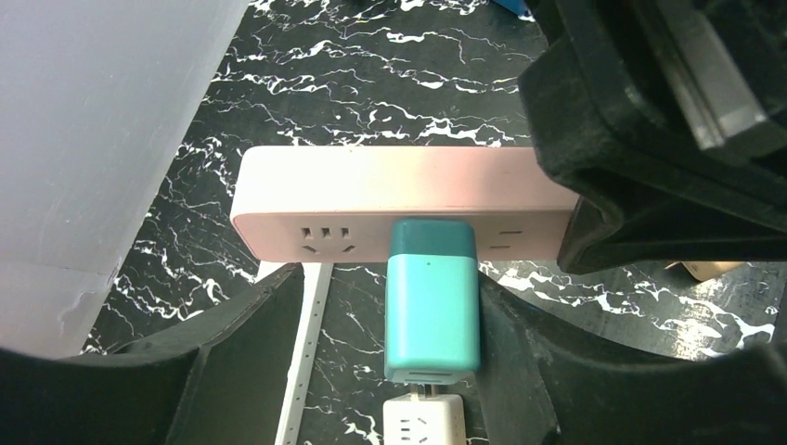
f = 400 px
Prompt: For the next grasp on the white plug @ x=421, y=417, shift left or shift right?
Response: right

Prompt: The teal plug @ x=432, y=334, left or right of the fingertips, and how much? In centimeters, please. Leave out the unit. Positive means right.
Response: 1.5

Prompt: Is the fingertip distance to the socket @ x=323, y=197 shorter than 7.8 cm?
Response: yes

